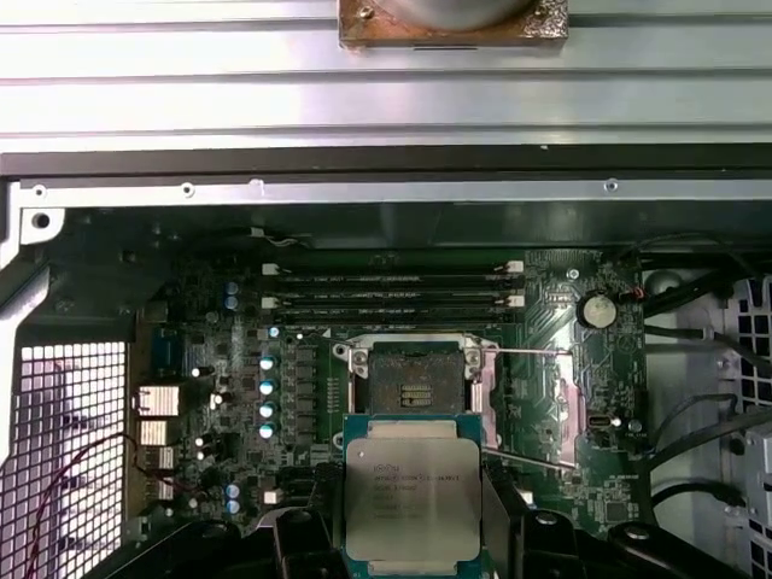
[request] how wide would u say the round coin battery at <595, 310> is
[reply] 25 millimetres
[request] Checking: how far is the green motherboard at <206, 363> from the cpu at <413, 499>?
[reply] 195 millimetres
